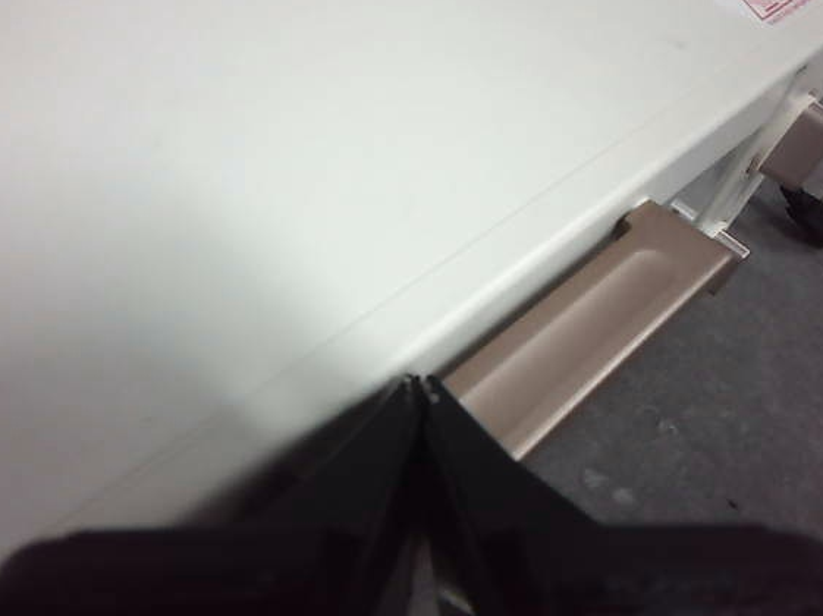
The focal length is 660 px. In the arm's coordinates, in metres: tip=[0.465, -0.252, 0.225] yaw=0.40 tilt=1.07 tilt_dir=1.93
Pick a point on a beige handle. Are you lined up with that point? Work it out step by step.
Beige handle: pixel (528, 377)
Where the gripper would land if lowered vertically: (425, 425)
Gap right in the image ≈ 0.024 m
Gap up in the image ≈ 0.018 m
Image right, in the arm's axes = (cos(yaw), sin(yaw)) = (cos(0.40), sin(0.40)) = (0.921, 0.389)
Image up, in the arm's axes = (-sin(yaw), cos(yaw)) = (-0.389, 0.921)
Move = gap right × image right + gap up × image up = 0.024 × (0.921, 0.389) + 0.018 × (-0.389, 0.921) = (0.015, 0.026) m
Goal = tip + move = (0.465, -0.252) + (0.015, 0.026) = (0.480, -0.226) m
Length of the move = √(0.015² + 0.026²) = 0.030 m
Lined up (within 0.02 m)? 0.030 ≥ 0.02, so no
